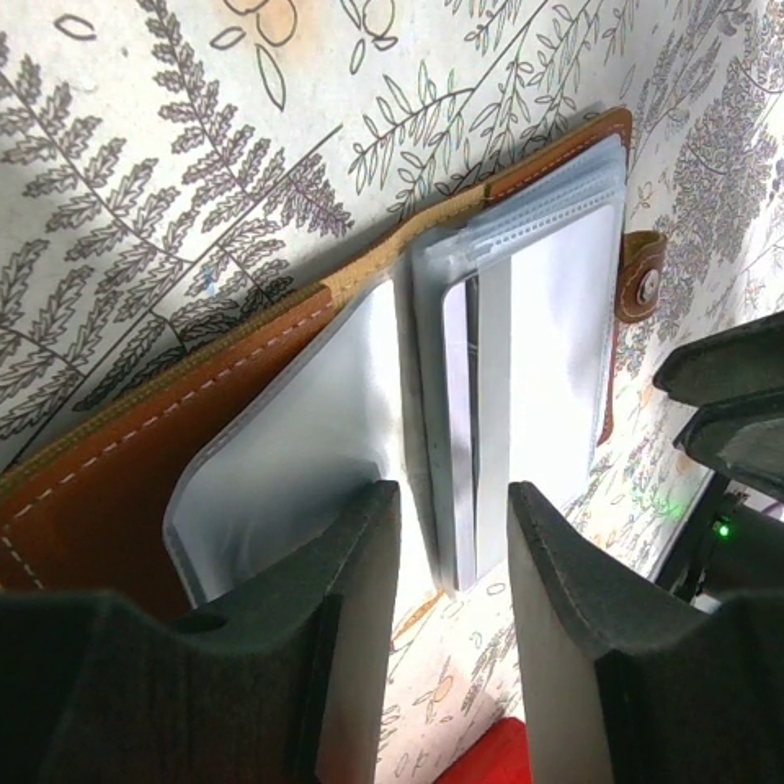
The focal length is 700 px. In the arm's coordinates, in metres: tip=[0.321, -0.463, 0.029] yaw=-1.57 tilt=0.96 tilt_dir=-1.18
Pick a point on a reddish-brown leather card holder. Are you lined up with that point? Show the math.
Reddish-brown leather card holder: at (95, 505)
Where the gripper would land if lowered straight down: (448, 485)
Error right in the image: about -0.066 m
Error up in the image: about 0.037 m, ignoring height (the point only appears below the landing spot because of the viewpoint)
Image right, in the arm's axes = (cos(yaw), sin(yaw)) = (cos(-1.57), sin(-1.57)) = (0.001, -1.000)
Image up, in the arm's axes = (-sin(yaw), cos(yaw)) = (1.000, 0.001)
Move = error right * image right + error up * image up = -0.066 * (0.001, -1.000) + 0.037 * (1.000, 0.001) = (0.037, 0.066) m
Goal = tip + move = (0.321, -0.463) + (0.037, 0.066) = (0.358, -0.397) m
Length of the move = sqrt(0.037^2 + 0.066^2) = 0.076 m
Lined up (within 0.02 m)? 0.076 >= 0.02, so no
